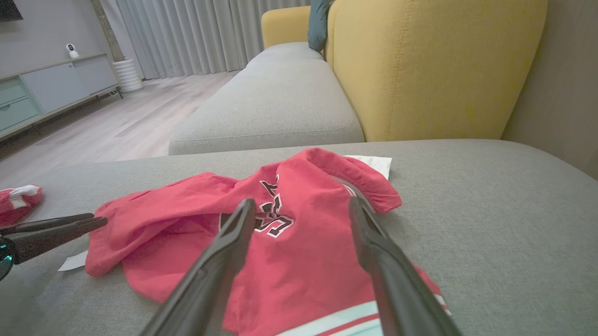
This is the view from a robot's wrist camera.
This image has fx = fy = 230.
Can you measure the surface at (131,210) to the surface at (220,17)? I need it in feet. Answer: Around 12.6 feet, point to point.
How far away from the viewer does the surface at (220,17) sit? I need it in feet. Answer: The camera is 10.3 feet from the surface at (220,17).
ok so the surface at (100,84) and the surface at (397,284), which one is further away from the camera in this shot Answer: The surface at (100,84), by depth.
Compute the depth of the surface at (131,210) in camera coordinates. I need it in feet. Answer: 0.9 feet, roughly.
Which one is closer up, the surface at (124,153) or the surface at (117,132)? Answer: That would be the surface at (124,153).
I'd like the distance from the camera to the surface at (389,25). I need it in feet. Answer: That's 1.5 feet.
